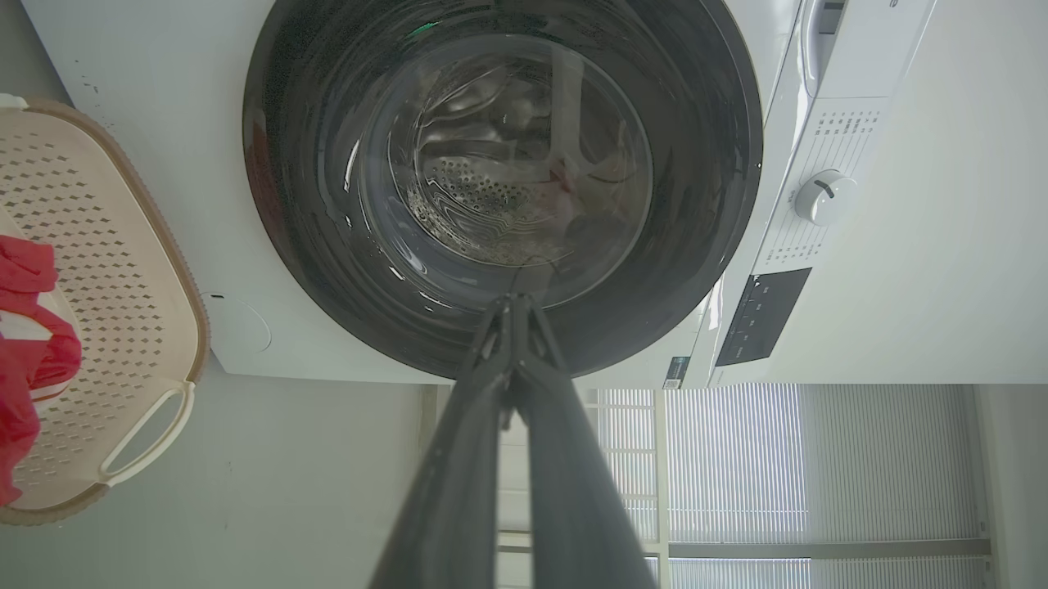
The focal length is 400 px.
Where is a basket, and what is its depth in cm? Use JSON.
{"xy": [115, 270], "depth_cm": 40.7}
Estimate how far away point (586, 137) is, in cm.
42.5
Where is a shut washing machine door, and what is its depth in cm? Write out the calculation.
Location: (311, 164)
Endpoints: (251, 188), (756, 188)
Size in the image = 756 - 251 = 505 px
Actual size: about 49.8 cm
Depth = focal length * actual size / size in the image = 400 * 49.8 / 505 = 39.4 cm
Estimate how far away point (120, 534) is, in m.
0.485
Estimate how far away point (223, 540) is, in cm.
65.6
